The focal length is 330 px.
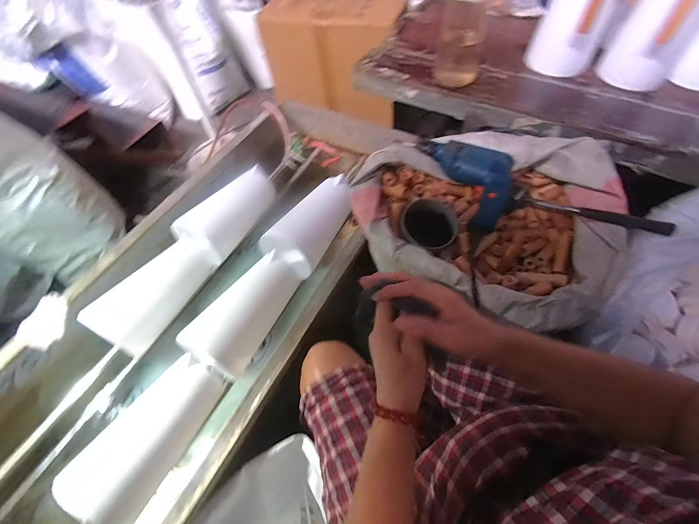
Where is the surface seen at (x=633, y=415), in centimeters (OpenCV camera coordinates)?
(27.5, 14.9, 32.2)

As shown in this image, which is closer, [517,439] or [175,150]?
[517,439]

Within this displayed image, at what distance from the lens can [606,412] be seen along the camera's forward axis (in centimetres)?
33.4

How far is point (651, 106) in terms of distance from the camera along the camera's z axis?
0.66 meters

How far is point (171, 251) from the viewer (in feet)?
2.24

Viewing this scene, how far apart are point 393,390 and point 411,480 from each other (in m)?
0.10

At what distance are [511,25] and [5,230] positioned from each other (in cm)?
144.7

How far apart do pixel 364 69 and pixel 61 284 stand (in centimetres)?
108.7

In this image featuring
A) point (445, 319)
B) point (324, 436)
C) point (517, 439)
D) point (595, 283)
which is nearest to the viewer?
point (445, 319)

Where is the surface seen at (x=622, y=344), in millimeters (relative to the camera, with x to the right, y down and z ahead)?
(476, 143, 581)

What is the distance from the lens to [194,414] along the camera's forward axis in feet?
1.86

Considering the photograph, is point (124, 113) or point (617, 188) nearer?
point (617, 188)

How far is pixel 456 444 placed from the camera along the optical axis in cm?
40.2

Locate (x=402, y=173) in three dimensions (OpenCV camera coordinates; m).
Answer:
(0.109, -0.183, 0.686)

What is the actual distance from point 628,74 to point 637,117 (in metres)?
0.19

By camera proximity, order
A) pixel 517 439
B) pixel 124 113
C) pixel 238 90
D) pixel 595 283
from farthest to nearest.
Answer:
pixel 238 90
pixel 124 113
pixel 595 283
pixel 517 439

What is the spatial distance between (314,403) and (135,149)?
4.766ft

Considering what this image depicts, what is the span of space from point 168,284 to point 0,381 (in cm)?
30.1

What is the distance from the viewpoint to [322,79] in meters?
1.09

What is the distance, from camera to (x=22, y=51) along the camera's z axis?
126.6 cm

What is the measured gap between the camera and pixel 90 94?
1437mm

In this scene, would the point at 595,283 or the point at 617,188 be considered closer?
the point at 595,283

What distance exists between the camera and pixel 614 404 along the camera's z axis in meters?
0.33
